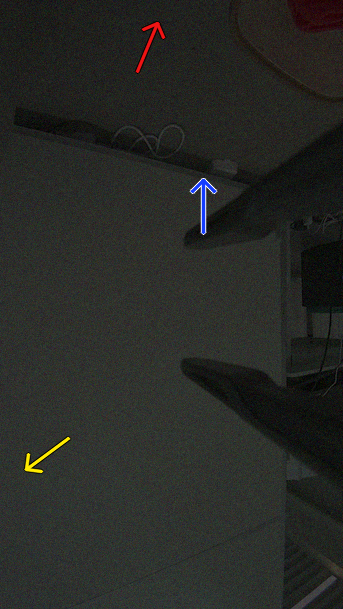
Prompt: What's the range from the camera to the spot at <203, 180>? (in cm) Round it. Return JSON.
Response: {"value_cm": 87}

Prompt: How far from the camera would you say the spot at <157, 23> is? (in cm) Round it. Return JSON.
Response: {"value_cm": 45}

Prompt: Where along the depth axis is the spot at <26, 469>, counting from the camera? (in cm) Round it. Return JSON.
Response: {"value_cm": 61}

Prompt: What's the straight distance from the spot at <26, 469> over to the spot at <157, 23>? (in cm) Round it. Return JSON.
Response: {"value_cm": 93}

